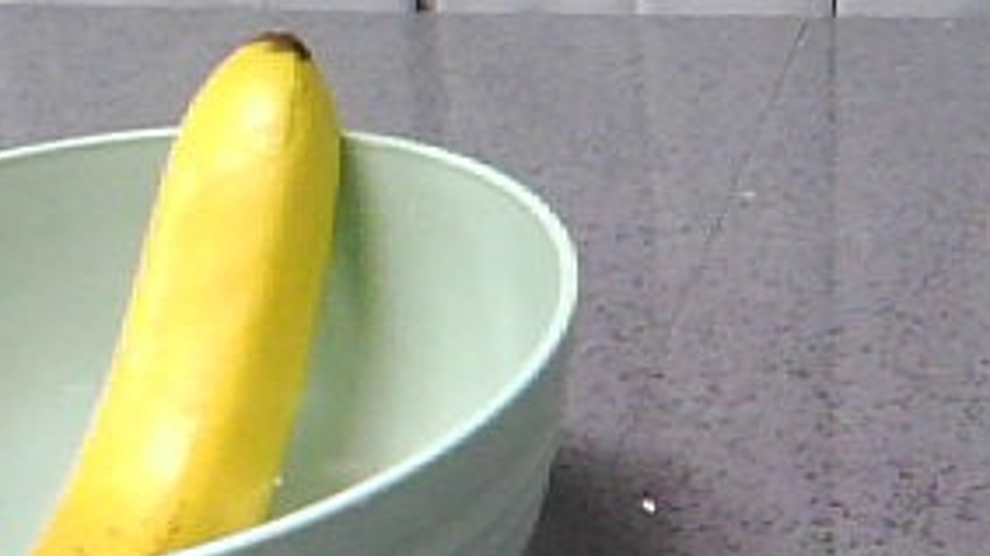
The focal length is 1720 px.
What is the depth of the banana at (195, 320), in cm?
38.2
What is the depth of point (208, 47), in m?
0.802
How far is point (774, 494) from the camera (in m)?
0.445
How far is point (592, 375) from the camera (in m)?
0.508
